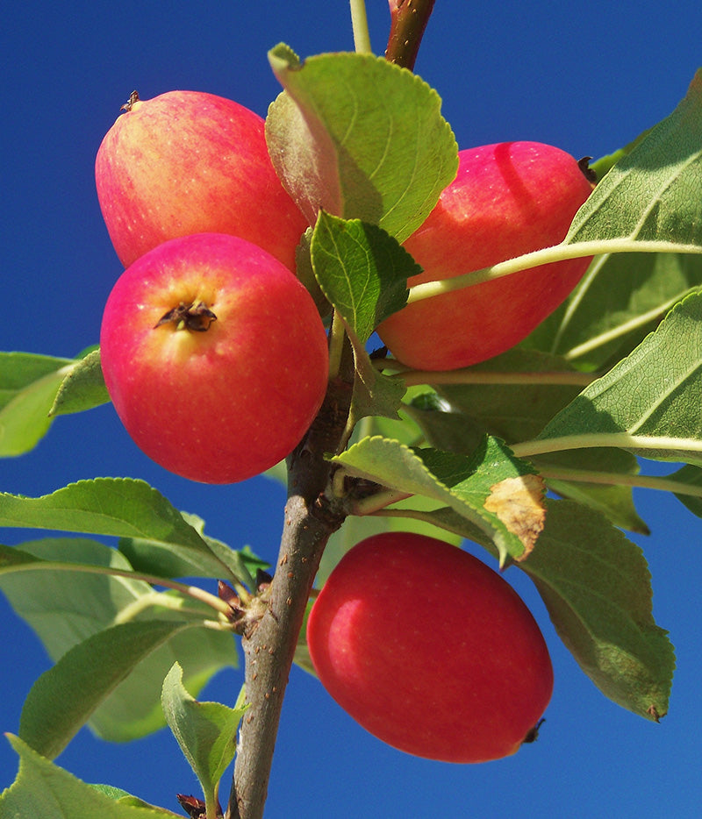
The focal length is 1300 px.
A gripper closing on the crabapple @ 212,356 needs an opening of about 3.2 cm.
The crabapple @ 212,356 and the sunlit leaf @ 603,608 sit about 8.0 cm from each other.
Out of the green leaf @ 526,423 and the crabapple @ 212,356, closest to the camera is the crabapple.
